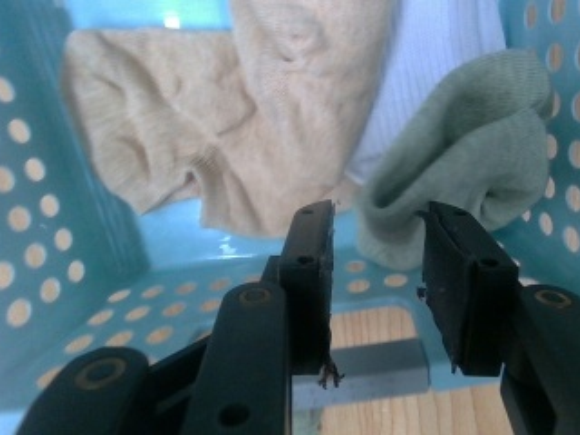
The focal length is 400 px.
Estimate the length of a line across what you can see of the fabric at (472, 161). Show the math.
Real size: about 8.8 cm
Edge pixels: (392, 267), (542, 70)
Size in pixels = sqrt((542 - 392)^2 + (267 - 70)^2) = 248 px
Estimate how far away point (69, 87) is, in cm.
15.6
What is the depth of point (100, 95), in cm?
15.6
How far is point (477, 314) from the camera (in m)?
0.076
